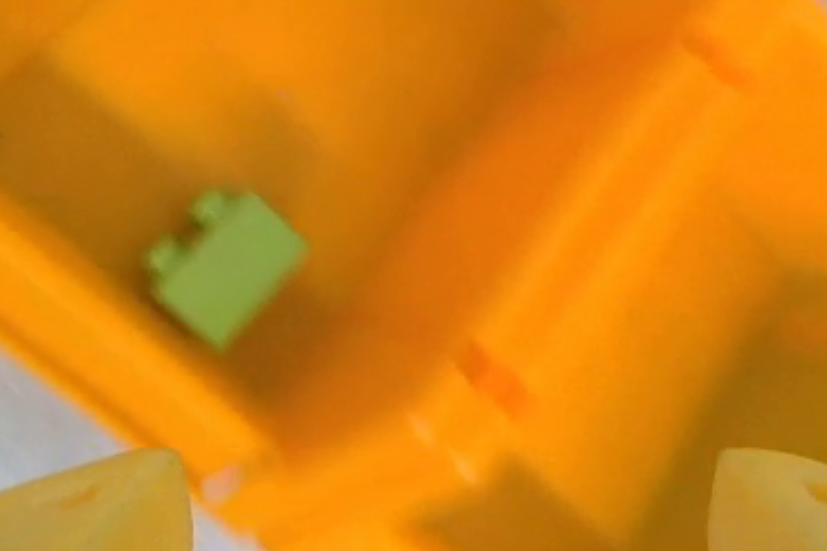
[request] If we moved the lime green lego @ (214, 277) instead of the camera, which way sideways would it need to go to be horizontally centred in the photo?
(a) right (b) left
[reply] (a)
[request] Is the lime green lego @ (214, 277) wider than 5 centimeters in width?
(a) Yes (b) No
[reply] (b)
